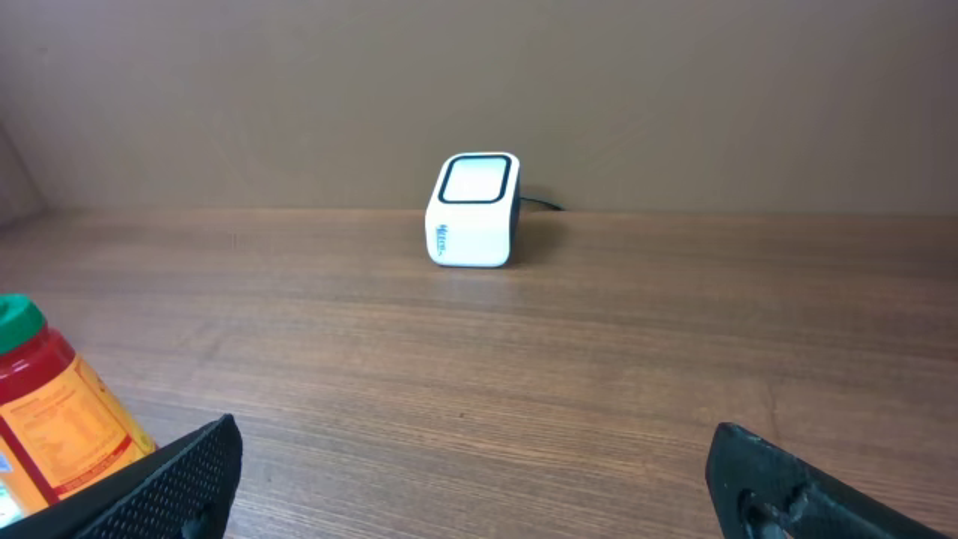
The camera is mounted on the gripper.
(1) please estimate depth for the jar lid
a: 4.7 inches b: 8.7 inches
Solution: b
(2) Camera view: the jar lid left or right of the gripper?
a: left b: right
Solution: a
